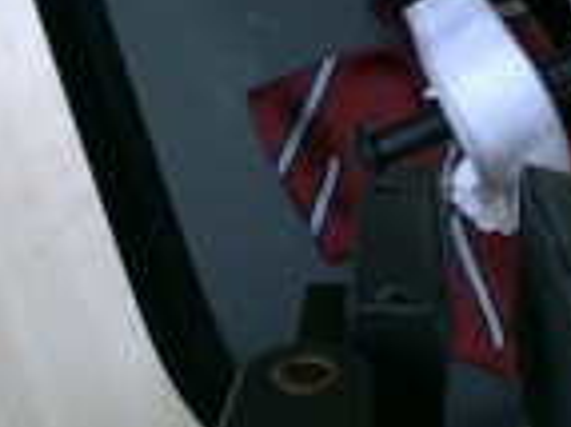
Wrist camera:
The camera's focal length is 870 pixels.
Distance of point (313, 245) relative to point (161, 33)? Measure in mm. Reply in plain English.
Answer: My estimate is 87 mm.
Give the depth of point (57, 285) relative to the camera. Measure in mm. Reply in plain English.
Answer: Somewhere near 313 mm.
So is point (133, 289) further from the camera than 200 mm, would you say?
Answer: yes
